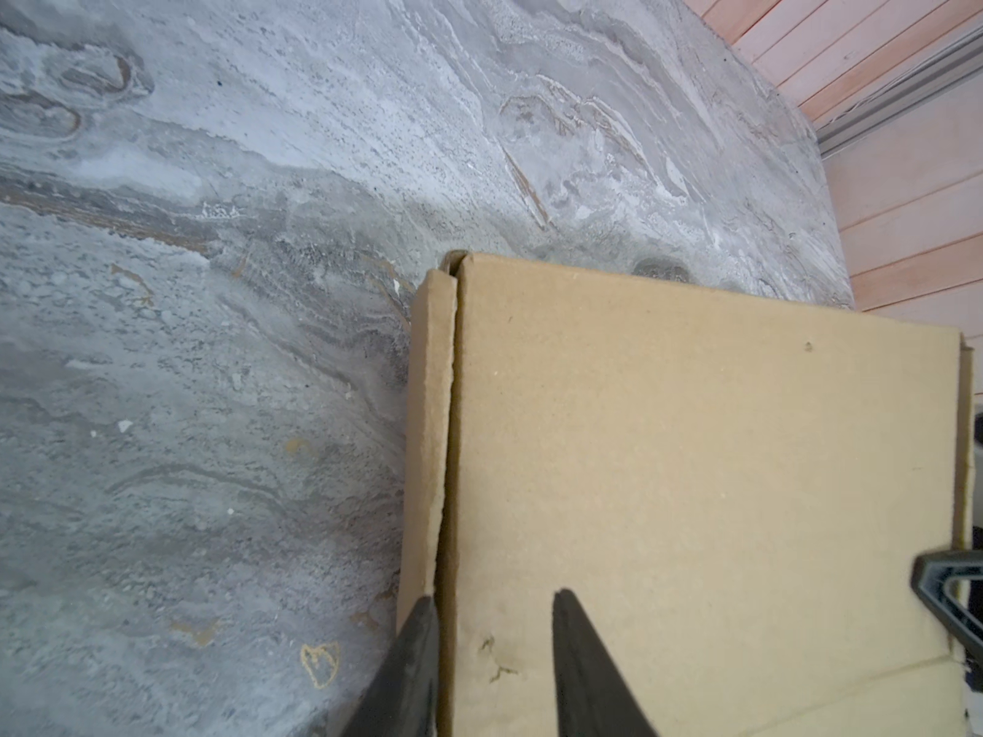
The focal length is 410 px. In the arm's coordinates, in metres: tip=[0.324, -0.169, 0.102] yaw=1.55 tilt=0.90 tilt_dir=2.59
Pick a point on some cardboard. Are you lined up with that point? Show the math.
Cardboard: pixel (685, 451)
Where the gripper would land if it went straight down: (369, 570)
Offset right in the picture: about 0.087 m
Offset up in the picture: about 0.041 m
Picture right, in the arm's axes = (cos(yaw), sin(yaw)) = (cos(1.55), sin(1.55)) = (0.021, 1.000)
Picture up, in the arm's axes = (-sin(yaw), cos(yaw)) = (-1.000, 0.021)
Move = offset right * picture right + offset up * picture up = 0.087 * (0.021, 1.000) + 0.041 * (-1.000, 0.021) = (-0.039, 0.088) m
New position = tip + move = (0.324, -0.169) + (-0.039, 0.088) = (0.285, -0.081) m
Length of the move = sqrt((-0.039)^2 + 0.088^2) = 0.096 m
Lined up (within 0.02 m)? 0.096 >= 0.02, so no
